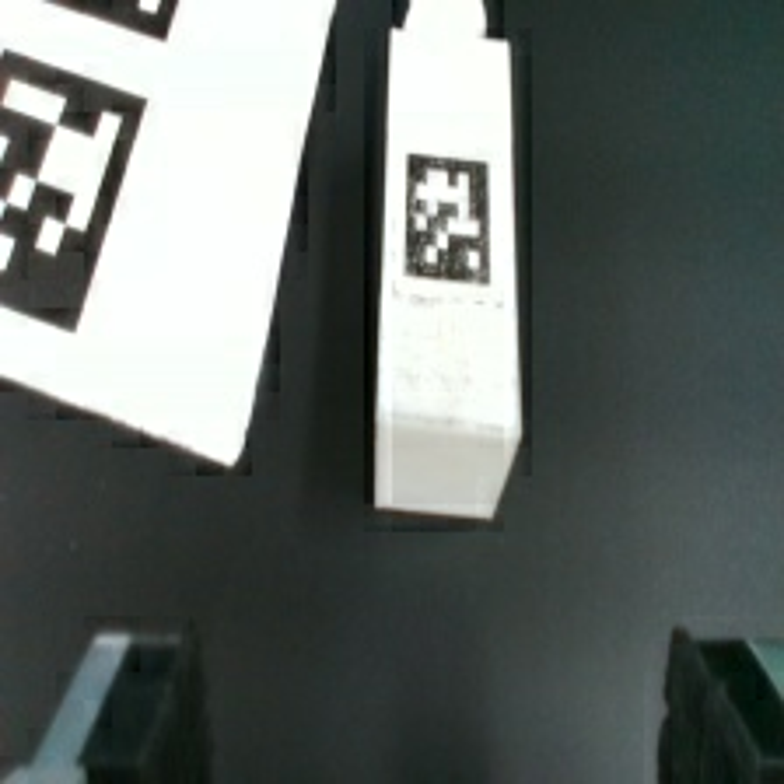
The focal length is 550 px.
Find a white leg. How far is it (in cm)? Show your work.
Location: (456, 316)
Endpoints: (383, 259), (516, 259)
Span in pixels = 516 - 383 = 133 px
Actual span: about 3.1 cm
Depth = focal length * actual span / span in pixels = 550 * 3.1 / 133 = 12.8 cm
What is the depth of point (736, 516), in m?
0.146
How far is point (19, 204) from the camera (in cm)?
15.9
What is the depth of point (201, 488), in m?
0.140
